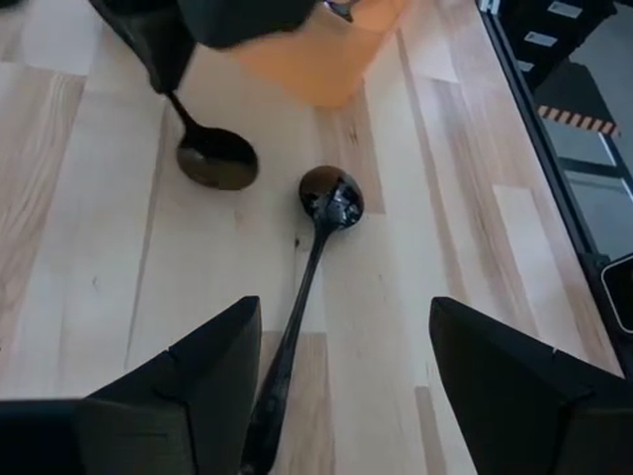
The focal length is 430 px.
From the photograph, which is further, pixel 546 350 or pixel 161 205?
pixel 161 205

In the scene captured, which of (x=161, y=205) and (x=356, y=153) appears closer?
(x=161, y=205)

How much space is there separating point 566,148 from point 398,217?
2.03m

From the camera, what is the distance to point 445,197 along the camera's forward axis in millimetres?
281

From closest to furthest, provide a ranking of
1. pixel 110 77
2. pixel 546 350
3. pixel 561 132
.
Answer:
pixel 546 350
pixel 110 77
pixel 561 132

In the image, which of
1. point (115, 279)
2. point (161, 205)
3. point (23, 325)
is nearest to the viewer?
point (23, 325)

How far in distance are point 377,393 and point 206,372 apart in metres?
0.15

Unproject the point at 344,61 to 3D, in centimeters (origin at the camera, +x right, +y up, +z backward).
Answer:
(1.7, 10.8, -26.4)

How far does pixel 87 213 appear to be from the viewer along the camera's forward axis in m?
0.20

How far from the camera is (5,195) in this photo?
195 millimetres

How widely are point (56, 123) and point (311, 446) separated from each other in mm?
205

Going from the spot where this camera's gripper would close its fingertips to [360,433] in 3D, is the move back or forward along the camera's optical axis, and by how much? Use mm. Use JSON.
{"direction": "forward", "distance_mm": 82}

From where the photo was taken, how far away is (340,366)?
0.668 feet

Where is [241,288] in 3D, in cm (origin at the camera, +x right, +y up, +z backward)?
(-3.6, -2.5, -20.8)

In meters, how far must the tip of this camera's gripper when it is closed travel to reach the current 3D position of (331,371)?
0.10

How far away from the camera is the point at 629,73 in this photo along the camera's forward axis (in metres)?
2.56

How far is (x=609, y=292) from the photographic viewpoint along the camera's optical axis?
0.27 m

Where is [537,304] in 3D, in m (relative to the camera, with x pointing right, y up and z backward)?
(0.134, -0.041, -0.261)

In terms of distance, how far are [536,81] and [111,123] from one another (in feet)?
2.05

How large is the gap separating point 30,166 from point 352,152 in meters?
0.18

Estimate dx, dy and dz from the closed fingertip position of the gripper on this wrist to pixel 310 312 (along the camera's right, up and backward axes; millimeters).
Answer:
(-11, -17, -103)

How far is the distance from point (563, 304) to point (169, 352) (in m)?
0.27

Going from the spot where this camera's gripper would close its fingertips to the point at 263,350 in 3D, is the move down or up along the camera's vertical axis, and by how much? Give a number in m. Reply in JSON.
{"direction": "down", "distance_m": 0.032}

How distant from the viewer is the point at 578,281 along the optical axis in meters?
0.28

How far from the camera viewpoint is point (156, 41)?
19.7 centimetres

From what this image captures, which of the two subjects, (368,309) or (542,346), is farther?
(368,309)

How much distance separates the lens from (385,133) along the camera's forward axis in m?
0.29
